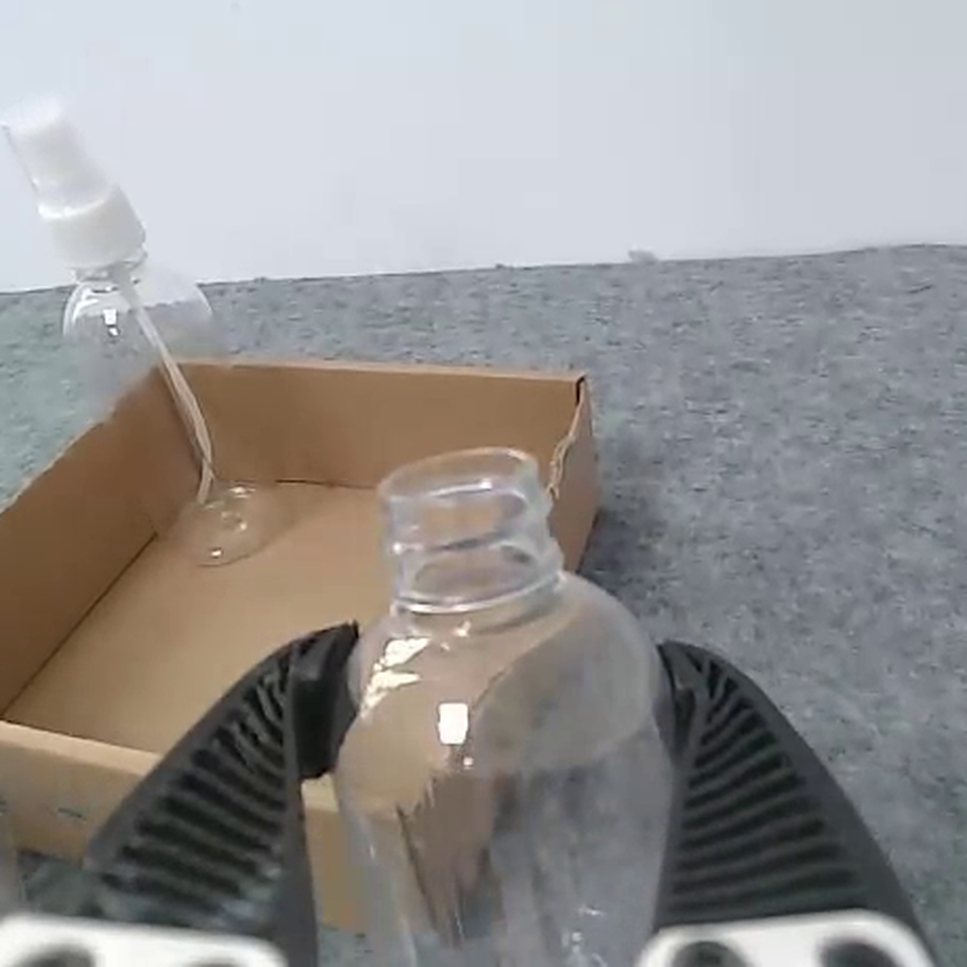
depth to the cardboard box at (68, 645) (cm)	29
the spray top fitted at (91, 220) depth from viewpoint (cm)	26
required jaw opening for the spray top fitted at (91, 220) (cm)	2
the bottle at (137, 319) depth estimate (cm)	28
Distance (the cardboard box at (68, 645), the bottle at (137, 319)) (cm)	10
